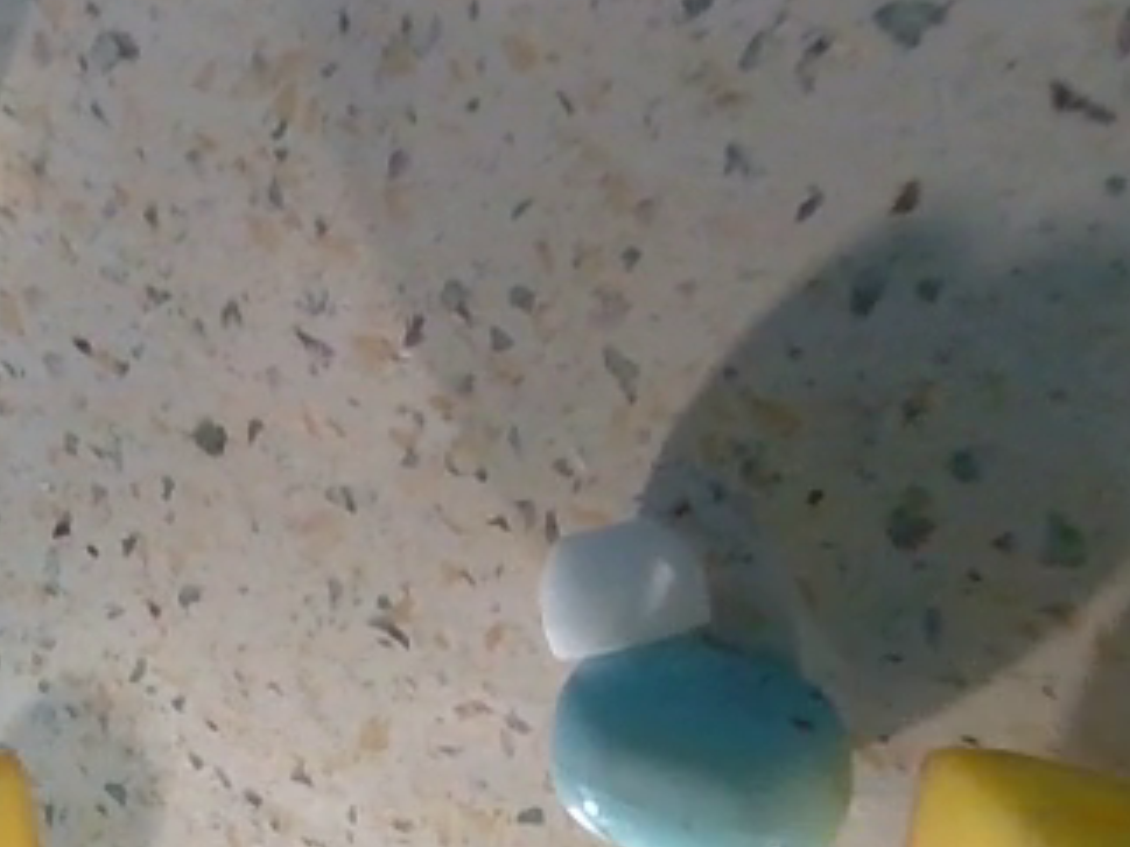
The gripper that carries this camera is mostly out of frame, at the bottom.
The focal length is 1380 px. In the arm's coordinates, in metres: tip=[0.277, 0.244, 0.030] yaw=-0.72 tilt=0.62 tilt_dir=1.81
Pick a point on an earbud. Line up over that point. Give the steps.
Earbud: pixel (697, 754)
Where the gripper would land: (544, 761)
Gap right in the image ≈ 0.012 m
Gap up in the image ≈ 0.004 m
Image right, in the arm's axes = (cos(yaw), sin(yaw)) = (cos(-0.72), sin(-0.72)) = (0.752, -0.659)
Image up, in the arm's axes = (-sin(yaw), cos(yaw)) = (0.659, 0.752)
Move = gap right · image right + gap up · image up = 0.012 · (0.752, -0.659) + 0.004 · (0.659, 0.752) = (0.012, -0.005) m
Goal = tip + move = (0.277, 0.244) + (0.012, -0.005) = (0.289, 0.239) m
Distance to move = √(0.012² + (-0.005)²) = 0.013 m
Already lined up (within 0.02 m)? 0.013 < 0.02, so yes
